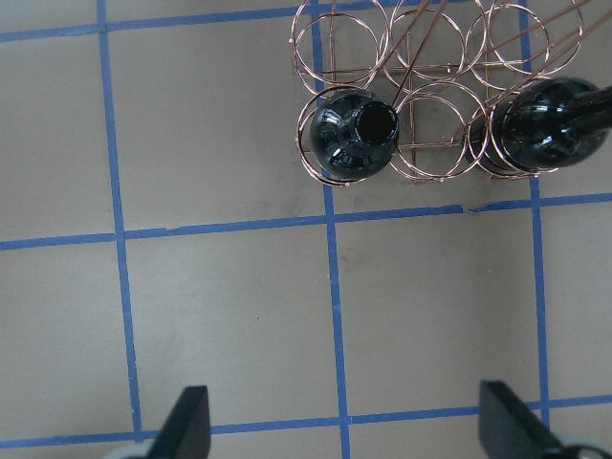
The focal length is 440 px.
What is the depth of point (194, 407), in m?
0.13
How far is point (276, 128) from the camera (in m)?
0.51
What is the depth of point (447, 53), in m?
0.51
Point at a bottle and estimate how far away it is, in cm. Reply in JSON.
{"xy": [356, 126], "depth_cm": 25.8}
